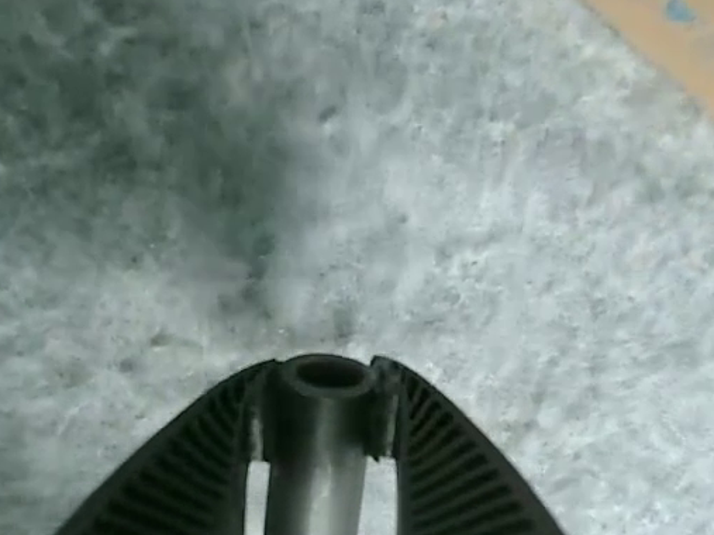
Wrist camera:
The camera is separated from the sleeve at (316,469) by 110 mm.
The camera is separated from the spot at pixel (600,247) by 184 mm.
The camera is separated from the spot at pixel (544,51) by 180 mm.
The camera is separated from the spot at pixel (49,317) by 161 mm.
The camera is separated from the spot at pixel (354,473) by 114 mm.
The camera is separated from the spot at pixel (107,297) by 163 mm.
